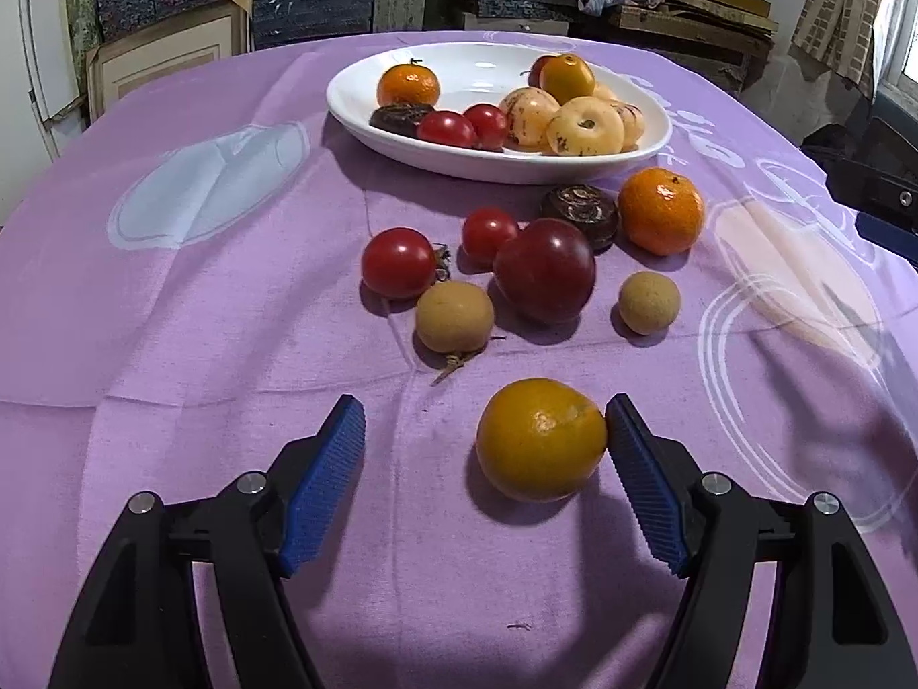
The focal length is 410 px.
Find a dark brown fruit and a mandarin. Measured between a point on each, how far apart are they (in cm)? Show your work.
Dark brown fruit: pixel (581, 207), depth ≈ 19.5 cm
Mandarin: pixel (660, 210), depth ≈ 18.5 cm
Difference in the image plane ≈ 3.8 cm
Depth difference = 19.5 - 18.5 = 1.0 cm
Straight-line distance = √(difference in the image plane² + depth difference²) = √(3.8² + 1.0²) = 3.9 cm
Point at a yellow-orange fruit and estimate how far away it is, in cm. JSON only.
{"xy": [541, 439], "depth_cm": 10.0}
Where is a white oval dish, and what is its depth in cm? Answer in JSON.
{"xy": [497, 169], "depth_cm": 20.1}
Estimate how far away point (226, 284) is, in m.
0.17
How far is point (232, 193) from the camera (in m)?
0.22
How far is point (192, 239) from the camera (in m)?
0.19
